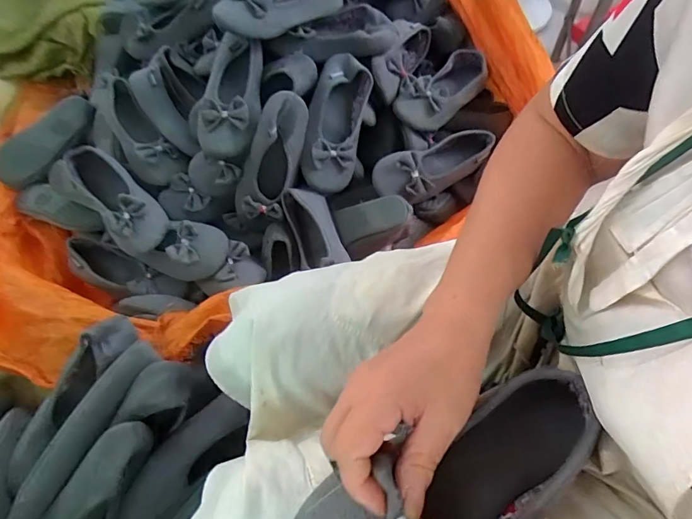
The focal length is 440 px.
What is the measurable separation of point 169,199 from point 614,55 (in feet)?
2.29

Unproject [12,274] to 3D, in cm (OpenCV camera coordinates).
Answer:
(-58.6, 2.7, 76.7)

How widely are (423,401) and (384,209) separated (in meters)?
0.49

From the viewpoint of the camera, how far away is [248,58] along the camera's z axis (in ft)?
2.52

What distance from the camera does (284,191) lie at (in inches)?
28.72

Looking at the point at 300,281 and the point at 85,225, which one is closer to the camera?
the point at 300,281

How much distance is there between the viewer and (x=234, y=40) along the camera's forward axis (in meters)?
0.73

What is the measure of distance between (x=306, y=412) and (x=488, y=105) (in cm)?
73.2

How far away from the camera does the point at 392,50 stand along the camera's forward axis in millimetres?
788

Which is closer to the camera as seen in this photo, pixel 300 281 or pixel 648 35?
pixel 648 35

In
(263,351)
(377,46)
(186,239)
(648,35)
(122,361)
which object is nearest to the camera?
(648,35)

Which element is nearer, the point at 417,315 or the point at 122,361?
the point at 417,315

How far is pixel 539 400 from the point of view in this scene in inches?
12.14

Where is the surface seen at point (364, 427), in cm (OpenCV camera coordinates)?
(1.0, 9.4, 24.4)

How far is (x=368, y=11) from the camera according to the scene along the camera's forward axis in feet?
2.59

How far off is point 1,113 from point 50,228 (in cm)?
56.1

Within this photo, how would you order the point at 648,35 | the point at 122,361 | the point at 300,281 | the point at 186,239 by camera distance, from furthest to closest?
the point at 186,239 → the point at 122,361 → the point at 300,281 → the point at 648,35

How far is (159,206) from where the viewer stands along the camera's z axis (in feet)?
2.49

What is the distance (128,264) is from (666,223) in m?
0.81

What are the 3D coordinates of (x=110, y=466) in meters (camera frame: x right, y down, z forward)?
(-0.261, 0.230, 0.485)

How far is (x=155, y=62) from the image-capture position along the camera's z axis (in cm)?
84.9

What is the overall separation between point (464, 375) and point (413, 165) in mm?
513

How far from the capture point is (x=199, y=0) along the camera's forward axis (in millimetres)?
910
